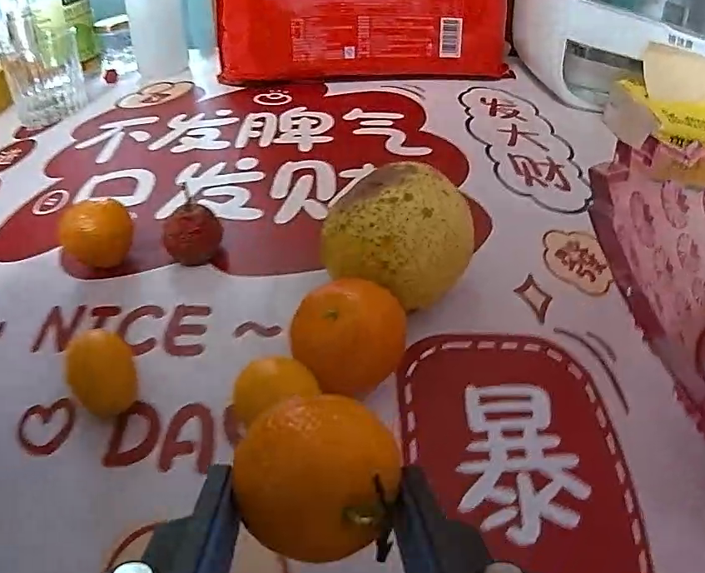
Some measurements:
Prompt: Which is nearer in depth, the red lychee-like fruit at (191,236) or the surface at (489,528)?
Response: The surface at (489,528) is closer to the camera.

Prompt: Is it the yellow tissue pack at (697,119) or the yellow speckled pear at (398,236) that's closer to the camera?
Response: The closer one is the yellow speckled pear.

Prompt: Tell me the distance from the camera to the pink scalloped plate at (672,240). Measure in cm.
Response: About 24.6 cm from the camera.

